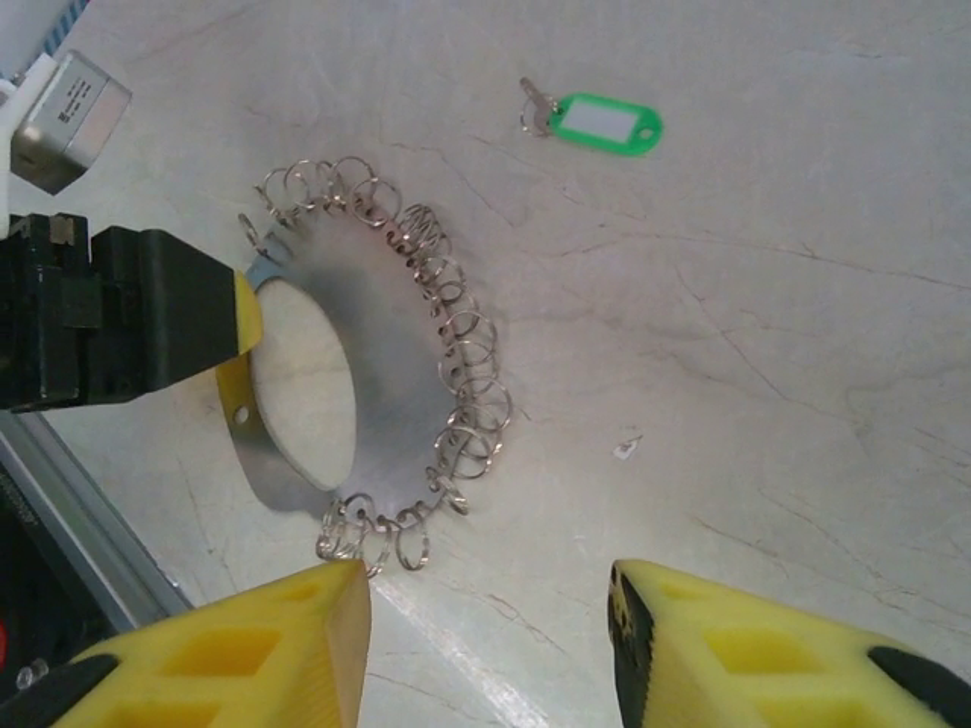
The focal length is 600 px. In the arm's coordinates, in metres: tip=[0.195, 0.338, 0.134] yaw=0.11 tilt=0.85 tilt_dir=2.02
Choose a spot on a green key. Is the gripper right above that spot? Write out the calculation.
Green key: at (604, 122)
Spot straight below the gripper: (616, 578)
Gap right in the image ≈ 0.011 m, after correcting for the viewing angle (in raw pixels, the point is left of the landing spot)
Gap up in the image ≈ 0.179 m
Image right, in the arm's axes = (cos(yaw), sin(yaw)) = (cos(0.11), sin(0.11)) = (0.994, 0.110)
Image up, in the arm's axes = (-sin(yaw), cos(yaw)) = (-0.110, 0.994)
Move = gap right × image right + gap up × image up = 0.011 × (0.994, 0.110) + 0.179 × (-0.110, 0.994) = (-0.009, 0.179) m
Target = tip + move = (0.195, 0.338) + (-0.009, 0.179) = (0.186, 0.517) m
Distance to move = √((-0.009)² + 0.179²) = 0.179 m
Lined up (within 0.02 m)? 0.179 ≥ 0.02, so no
